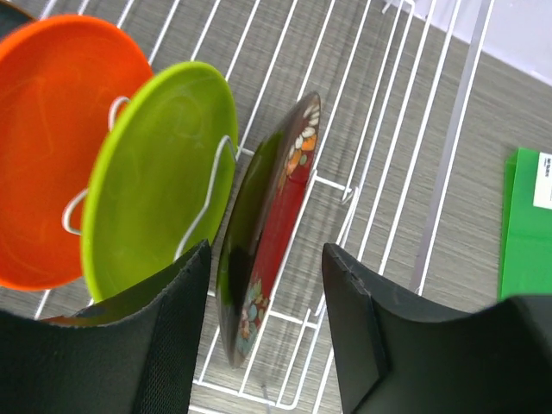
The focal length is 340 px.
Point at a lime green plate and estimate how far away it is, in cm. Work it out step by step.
Pixel: (148, 183)
Edge pixels: (88, 288), (213, 68)
Size in pixels = sqrt((213 - 88)^2 + (288 - 68)^2) = 253 px
Real size: about 12.6 cm
Distance = focal length * real size / size in pixels = 340 * 12.6 / 253 = 16.9 cm
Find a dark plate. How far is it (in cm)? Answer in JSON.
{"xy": [14, 16], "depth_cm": 18.7}
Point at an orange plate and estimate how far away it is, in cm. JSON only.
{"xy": [65, 65], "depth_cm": 16.5}
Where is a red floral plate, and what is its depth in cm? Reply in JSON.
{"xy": [272, 189], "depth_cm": 14.3}
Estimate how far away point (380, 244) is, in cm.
29.7
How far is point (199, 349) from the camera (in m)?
0.260
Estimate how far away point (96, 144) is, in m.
0.194
